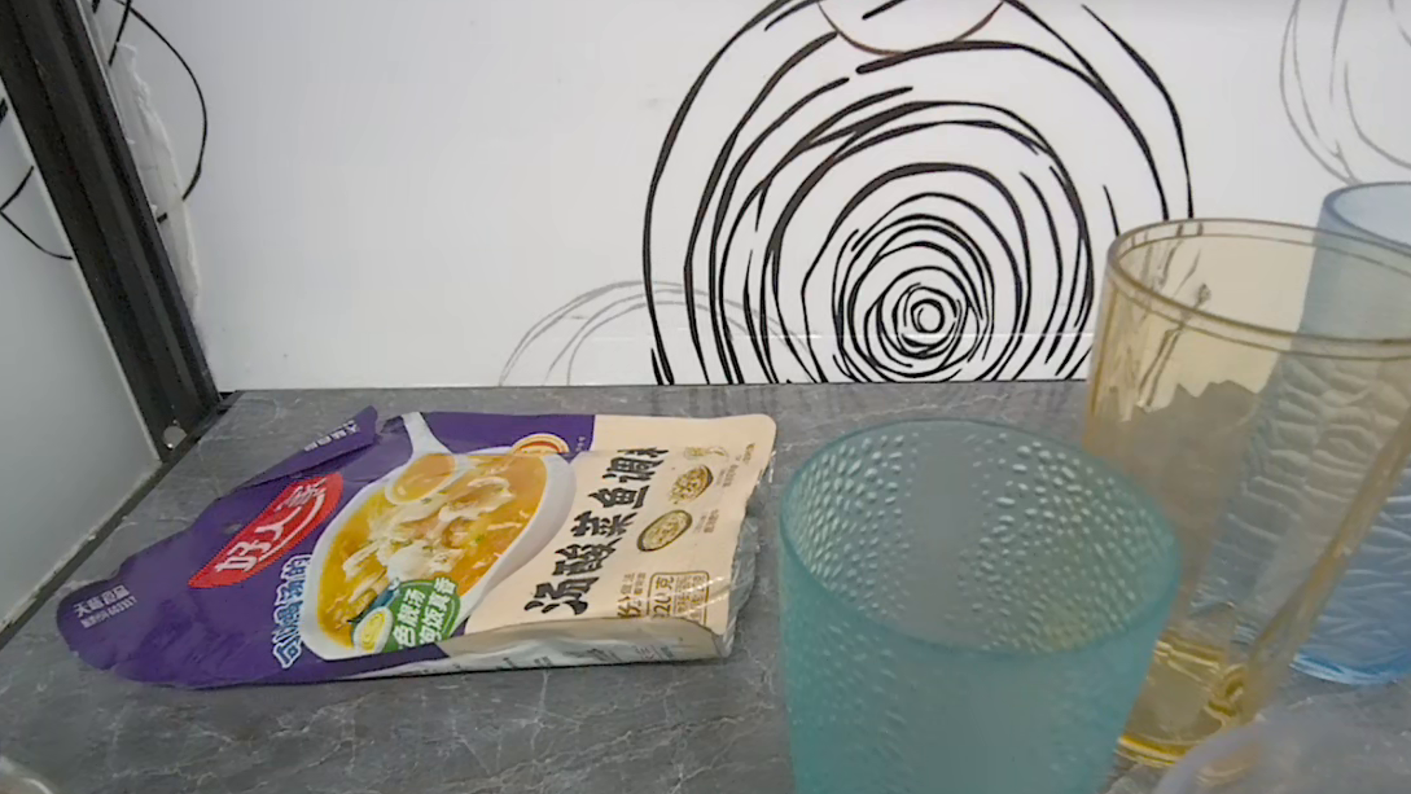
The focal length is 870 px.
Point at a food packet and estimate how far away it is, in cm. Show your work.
Pixel: (454, 538)
Edges: (131, 557), (745, 521)
Apparent size = sqrt((745 - 131)^2 + (557 - 521)^2) = 615 px
Real size: about 23.5 cm
Distance from the camera = focal length * real size / apparent size = 870 * 23.5 / 615 = 33.2 cm
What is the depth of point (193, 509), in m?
0.384
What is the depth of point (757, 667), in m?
0.307
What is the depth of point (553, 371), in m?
0.526
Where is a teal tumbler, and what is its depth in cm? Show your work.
Pixel: (963, 759)
Edges: (784, 632), (1114, 758)
Apparent size = sqrt((1114 - 784)^2 + (758 - 632)^2) = 353 px
Real size: about 6.9 cm
Distance from the camera = focal length * real size / apparent size = 870 * 6.9 / 353 = 17.0 cm
